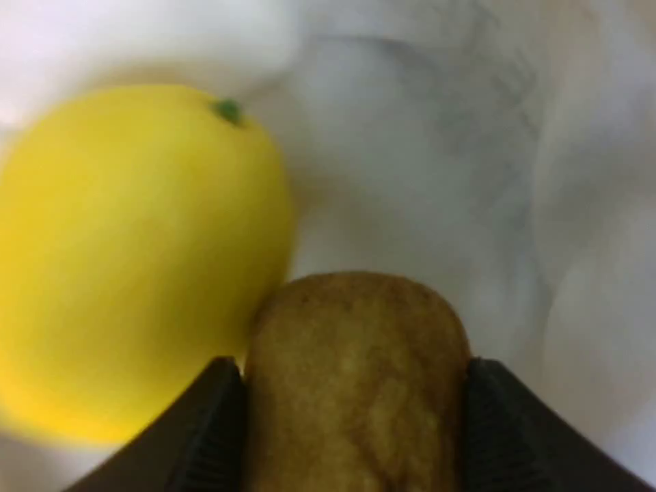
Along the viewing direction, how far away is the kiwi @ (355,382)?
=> 10.2 centimeters
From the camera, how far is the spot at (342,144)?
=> 16.2 centimeters
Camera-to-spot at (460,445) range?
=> 10.8 centimeters
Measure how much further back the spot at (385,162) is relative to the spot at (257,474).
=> 5.9 centimeters
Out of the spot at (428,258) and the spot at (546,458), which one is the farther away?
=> the spot at (428,258)
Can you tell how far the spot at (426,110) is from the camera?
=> 16.1 centimeters
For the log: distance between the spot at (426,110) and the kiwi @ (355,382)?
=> 8.6 centimeters
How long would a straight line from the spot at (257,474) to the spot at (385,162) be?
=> 8.9 centimeters
